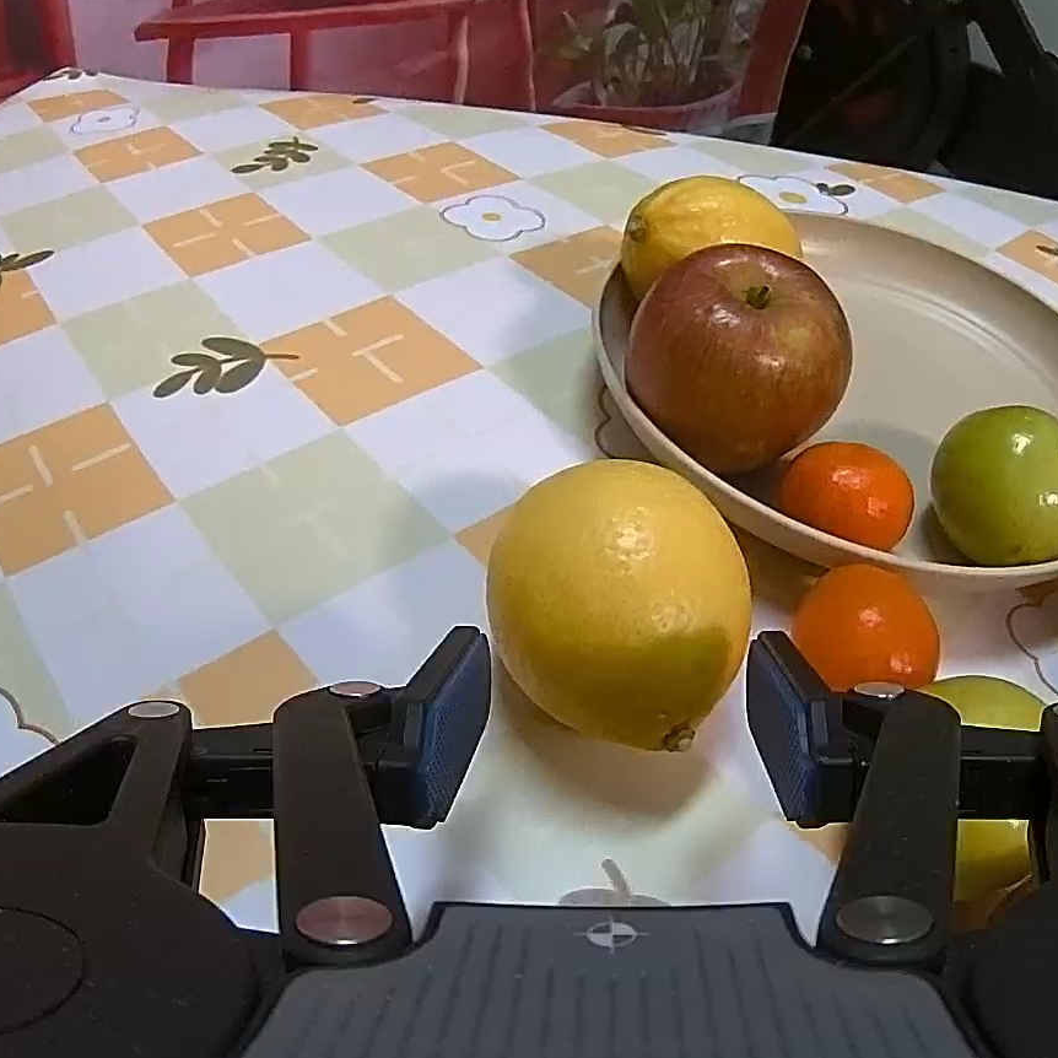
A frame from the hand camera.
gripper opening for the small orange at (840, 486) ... 37 mm.
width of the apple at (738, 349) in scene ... 60 mm.
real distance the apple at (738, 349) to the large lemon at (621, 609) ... 87 mm.
